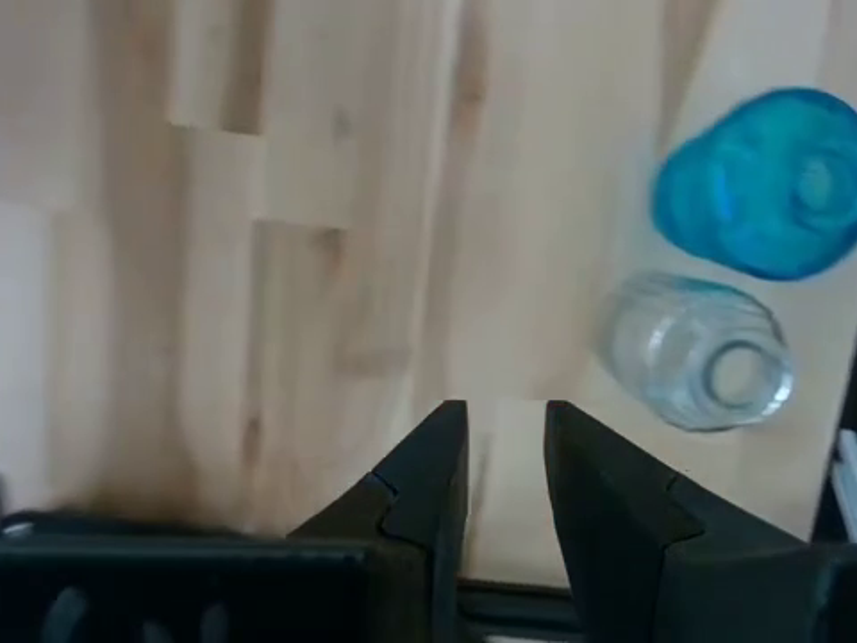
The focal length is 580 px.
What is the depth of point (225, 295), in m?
0.290
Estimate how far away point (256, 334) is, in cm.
29.3
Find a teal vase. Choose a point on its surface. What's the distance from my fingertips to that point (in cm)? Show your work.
Where the fingertips would meet: at (514, 427), depth: about 11.0 cm
Teal vase: at (770, 183), depth: about 20.5 cm
Ahead = object depth - fingertip depth = 20.5 - 11.0 = 9.5 cm
Right of the fingertips: about 10.0 cm
Down from the fingertips: about -7.0 cm
Distance = sqrt(ahead^2 + right^2 + down^2) = sqrt(9.5^2 + 10.0^2 + (-7.0)^2) = 15.5 cm
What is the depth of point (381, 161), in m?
0.282
